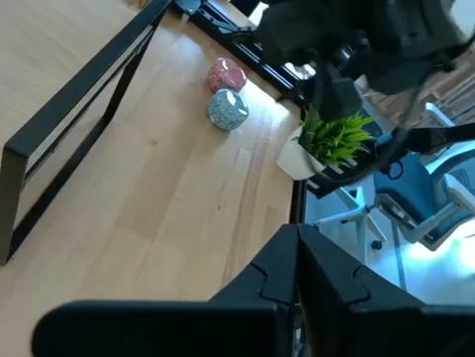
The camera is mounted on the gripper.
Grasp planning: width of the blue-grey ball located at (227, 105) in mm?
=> 62
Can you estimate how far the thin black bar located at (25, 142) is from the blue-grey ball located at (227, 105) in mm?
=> 358
